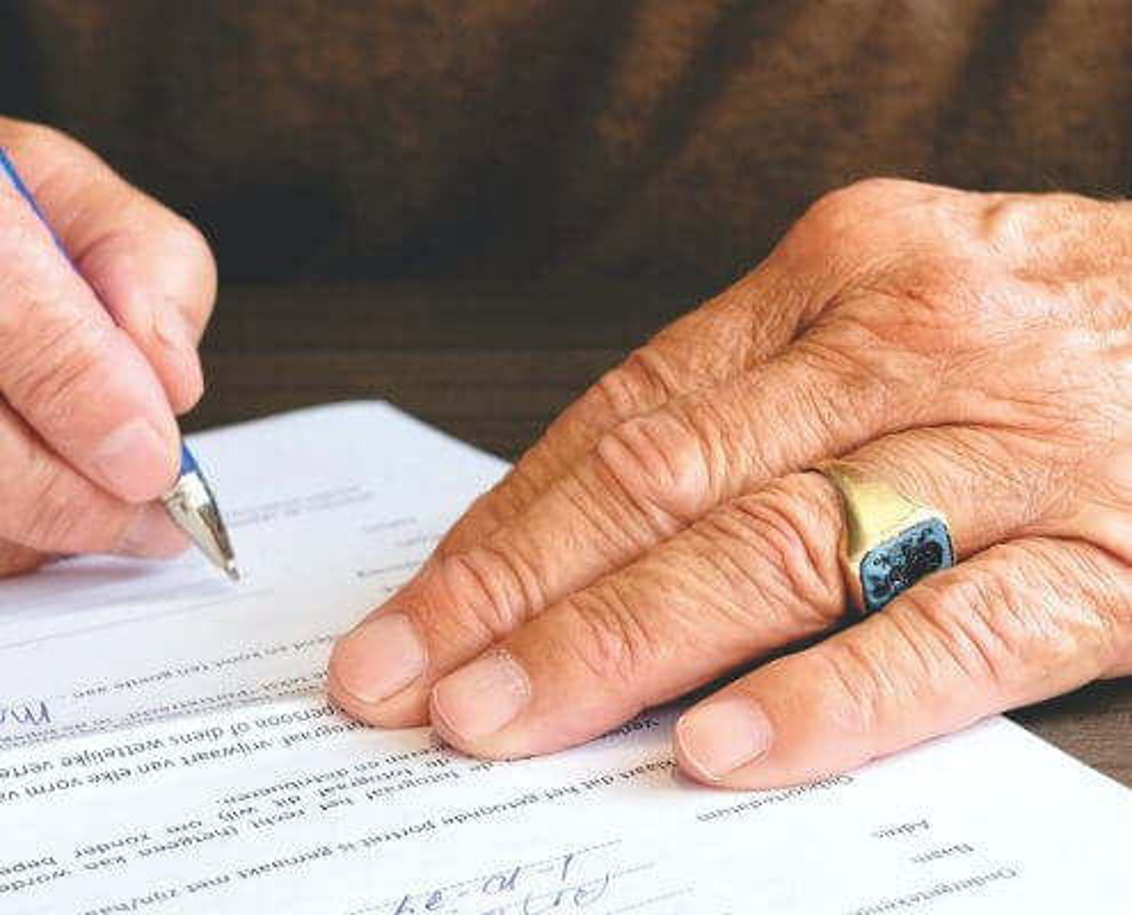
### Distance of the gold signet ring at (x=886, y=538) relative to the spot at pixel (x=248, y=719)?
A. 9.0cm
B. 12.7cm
A

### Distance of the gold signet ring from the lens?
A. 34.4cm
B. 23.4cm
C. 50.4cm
A

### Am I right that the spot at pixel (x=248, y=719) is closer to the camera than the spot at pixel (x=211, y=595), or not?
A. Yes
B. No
A

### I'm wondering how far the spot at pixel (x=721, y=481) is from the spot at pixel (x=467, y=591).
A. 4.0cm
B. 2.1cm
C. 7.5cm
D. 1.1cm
A

